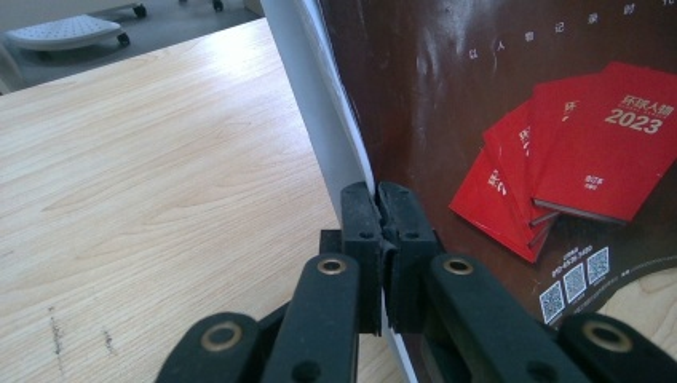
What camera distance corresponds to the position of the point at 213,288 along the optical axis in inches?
7.73

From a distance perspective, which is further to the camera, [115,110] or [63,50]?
[63,50]

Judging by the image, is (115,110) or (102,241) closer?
(102,241)

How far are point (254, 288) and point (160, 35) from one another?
1863 millimetres

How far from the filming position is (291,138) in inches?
11.18

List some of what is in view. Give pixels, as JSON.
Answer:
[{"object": "magazine", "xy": [518, 136]}]

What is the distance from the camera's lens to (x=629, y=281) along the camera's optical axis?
19.1 centimetres

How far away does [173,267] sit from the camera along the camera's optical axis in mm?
205

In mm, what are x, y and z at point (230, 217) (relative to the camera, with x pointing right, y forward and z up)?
(-72, 229, -17)

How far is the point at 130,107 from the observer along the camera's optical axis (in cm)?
31.2

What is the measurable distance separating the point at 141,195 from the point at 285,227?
10.7cm

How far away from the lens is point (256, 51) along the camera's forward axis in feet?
1.258

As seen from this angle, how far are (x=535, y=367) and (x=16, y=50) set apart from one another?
86.08 inches

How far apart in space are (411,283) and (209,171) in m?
0.219

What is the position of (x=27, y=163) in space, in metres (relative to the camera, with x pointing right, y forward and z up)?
(-0.238, 0.263, 0.022)

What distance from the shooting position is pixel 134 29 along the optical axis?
169.9cm

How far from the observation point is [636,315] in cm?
18.4

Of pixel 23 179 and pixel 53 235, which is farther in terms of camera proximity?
pixel 23 179
